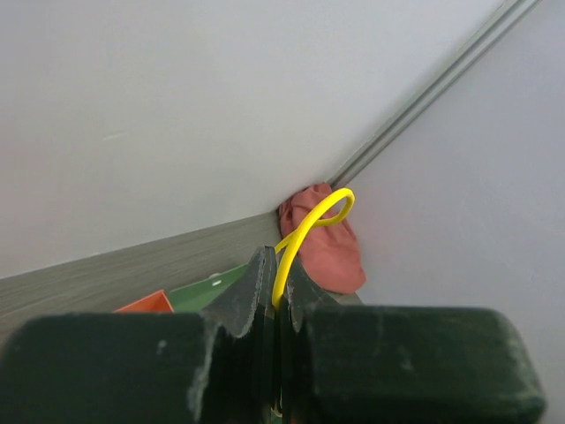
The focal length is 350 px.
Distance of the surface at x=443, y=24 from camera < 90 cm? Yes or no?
yes
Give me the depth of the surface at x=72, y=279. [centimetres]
I'd estimate 40.8 cm.
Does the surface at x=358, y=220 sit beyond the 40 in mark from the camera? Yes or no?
no
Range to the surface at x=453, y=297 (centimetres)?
Its depth is about 65.1 cm.
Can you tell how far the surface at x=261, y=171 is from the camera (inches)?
Close to 20.6 in.
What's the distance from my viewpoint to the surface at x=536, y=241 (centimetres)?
55.9 cm from the camera.
